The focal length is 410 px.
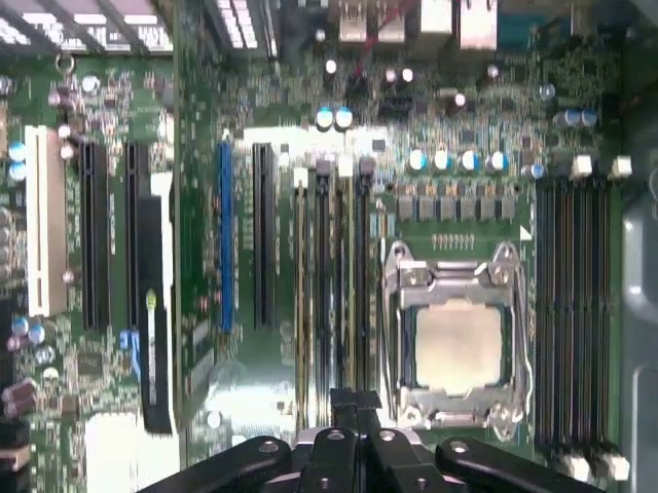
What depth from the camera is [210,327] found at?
0.552 ft

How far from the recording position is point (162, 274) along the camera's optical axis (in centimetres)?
13.3

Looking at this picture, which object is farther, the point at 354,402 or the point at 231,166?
the point at 231,166

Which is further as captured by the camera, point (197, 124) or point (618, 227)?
point (618, 227)

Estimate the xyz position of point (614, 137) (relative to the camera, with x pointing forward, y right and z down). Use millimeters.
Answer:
(211, 150, -61)

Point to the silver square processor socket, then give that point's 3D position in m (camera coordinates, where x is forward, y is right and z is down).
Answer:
(459, 345), at (0.202, 0.065, 0.046)

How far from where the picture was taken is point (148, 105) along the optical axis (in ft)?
0.65

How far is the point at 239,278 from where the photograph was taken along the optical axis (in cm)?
20.3

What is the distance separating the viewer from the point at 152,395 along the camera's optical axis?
0.438 feet

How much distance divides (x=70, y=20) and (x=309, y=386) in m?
0.19

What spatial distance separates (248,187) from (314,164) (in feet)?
0.11

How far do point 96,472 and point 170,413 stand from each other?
95mm

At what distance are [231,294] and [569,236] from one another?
0.570 feet

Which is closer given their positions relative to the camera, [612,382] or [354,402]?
[354,402]

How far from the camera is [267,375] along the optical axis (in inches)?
8.03

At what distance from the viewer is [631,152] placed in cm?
20.6

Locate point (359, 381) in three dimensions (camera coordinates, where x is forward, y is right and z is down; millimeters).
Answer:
(204, 16, 65)

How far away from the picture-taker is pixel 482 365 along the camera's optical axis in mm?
202
